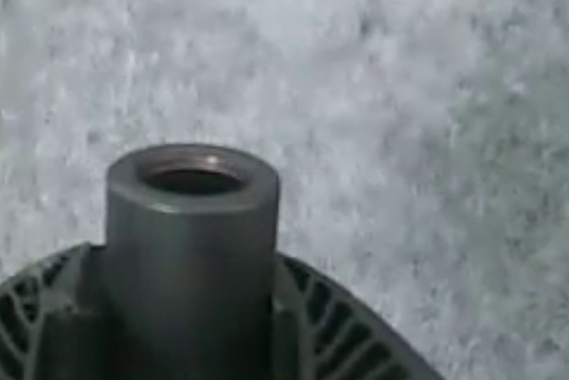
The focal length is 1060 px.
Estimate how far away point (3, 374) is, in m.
0.107
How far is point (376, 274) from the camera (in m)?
0.230
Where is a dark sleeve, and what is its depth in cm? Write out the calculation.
Position in the image: (190, 331)
Edges: (119, 322), (270, 322)
Apparent size = 270 - 119 = 151 px
Actual size: about 1.7 cm
Depth = focal length * actual size / apparent size = 1060 * 1.7 / 151 = 11.9 cm
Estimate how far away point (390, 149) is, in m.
0.240
